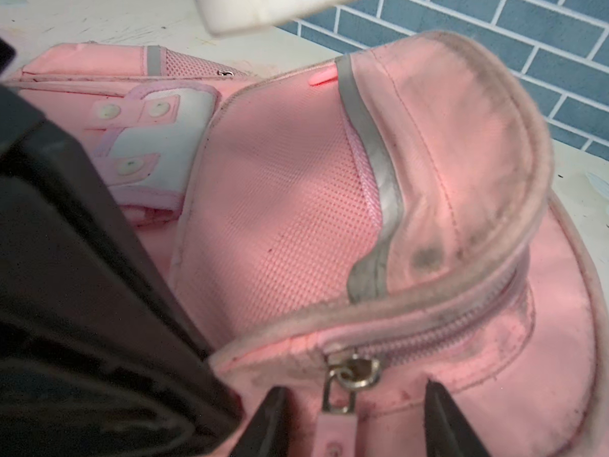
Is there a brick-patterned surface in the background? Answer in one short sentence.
Yes, there is a blue-grey brick pattern with white lines at the top right.
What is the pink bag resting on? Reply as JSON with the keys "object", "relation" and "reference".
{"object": "pink bag", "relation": "on", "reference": "pale, off-white surface"}
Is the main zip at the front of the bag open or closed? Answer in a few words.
It looks closed.
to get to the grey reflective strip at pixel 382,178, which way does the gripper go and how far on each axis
0.5 inches to the right, 1.7 inches up, 1.8 inches forward
